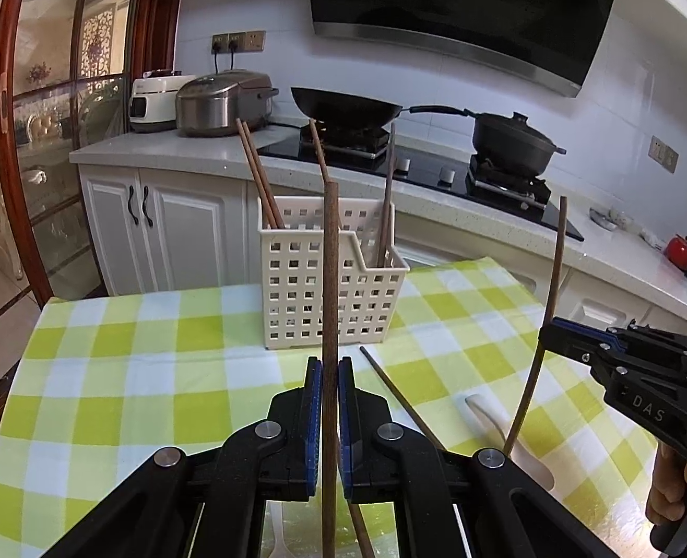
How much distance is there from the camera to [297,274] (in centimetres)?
28.8

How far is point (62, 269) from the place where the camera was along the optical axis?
1.00 meters

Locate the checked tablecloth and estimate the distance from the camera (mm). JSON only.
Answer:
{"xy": [129, 361], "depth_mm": 287}

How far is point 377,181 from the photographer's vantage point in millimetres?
606

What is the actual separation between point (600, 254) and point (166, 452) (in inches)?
30.20

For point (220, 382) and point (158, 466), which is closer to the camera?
point (158, 466)

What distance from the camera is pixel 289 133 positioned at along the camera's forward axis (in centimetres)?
95.4

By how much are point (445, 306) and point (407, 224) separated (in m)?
0.23

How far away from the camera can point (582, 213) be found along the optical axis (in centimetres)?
84.0

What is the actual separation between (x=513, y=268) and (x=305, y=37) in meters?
1.06

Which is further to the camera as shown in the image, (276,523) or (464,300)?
(464,300)

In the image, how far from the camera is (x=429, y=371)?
0.34 meters

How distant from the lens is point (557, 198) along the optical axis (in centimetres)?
88.9

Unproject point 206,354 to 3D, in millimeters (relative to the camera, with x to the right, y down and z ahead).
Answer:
(-148, 82, 319)

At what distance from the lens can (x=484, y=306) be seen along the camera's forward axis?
471 millimetres

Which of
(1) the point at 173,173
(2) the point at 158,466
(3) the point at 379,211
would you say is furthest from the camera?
(1) the point at 173,173

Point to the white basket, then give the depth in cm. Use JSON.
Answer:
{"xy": [294, 290], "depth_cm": 29.9}

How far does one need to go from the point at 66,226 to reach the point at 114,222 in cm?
39.7

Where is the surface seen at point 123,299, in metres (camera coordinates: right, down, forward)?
(-0.298, 0.026, 0.364)
